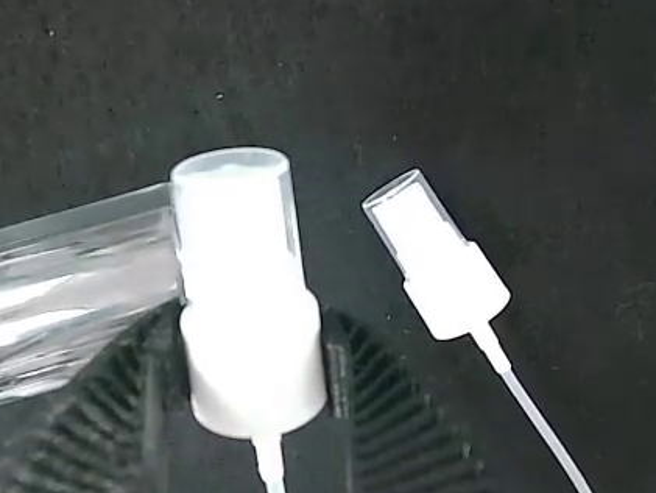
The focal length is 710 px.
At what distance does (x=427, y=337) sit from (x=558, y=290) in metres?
0.039

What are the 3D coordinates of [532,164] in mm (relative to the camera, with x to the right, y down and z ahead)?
(55, -22, 196)

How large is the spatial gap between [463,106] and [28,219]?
4.76 inches

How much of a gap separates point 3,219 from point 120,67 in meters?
0.052

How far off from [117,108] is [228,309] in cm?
8.8

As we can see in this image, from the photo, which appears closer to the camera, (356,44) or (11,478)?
(11,478)

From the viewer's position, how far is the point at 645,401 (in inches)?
8.34

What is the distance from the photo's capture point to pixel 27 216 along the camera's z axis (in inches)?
7.40

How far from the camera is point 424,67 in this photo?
0.188 metres

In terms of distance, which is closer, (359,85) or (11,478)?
(11,478)

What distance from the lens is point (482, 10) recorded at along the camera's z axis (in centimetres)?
18.6

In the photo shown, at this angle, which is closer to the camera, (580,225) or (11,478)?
(11,478)

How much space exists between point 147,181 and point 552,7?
0.116 metres

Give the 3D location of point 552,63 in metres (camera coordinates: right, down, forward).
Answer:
(0.059, -0.048, 0.190)

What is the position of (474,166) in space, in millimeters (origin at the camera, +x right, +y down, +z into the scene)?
(40, -22, 194)

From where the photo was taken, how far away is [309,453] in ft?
0.682

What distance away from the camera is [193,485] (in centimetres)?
20.7

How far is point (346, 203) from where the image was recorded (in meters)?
0.194

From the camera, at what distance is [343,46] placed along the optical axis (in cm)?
18.5

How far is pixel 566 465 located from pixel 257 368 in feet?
0.429

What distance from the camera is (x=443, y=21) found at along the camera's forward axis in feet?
0.611
